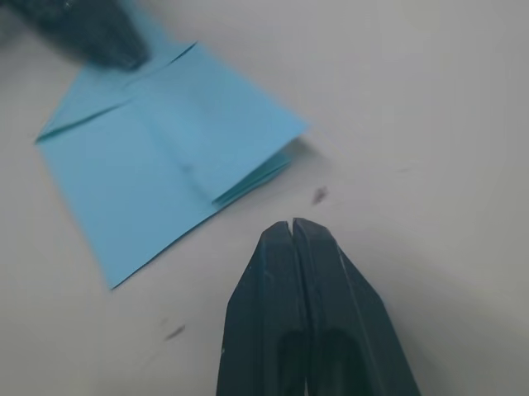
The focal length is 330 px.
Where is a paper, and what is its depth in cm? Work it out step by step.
Position in the image: (150, 148)
Opposite edges: (89, 242), (223, 63)
Size in pixels = √((223 − 89)² + (242 − 63)²) = 224 px
True size ≈ 9.5 cm
Depth = focal length × true size ÷ size in pixels = 330 × 9.5 ÷ 224 = 14.0 cm
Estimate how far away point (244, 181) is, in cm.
11.6
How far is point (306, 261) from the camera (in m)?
0.071
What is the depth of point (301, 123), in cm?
12.0
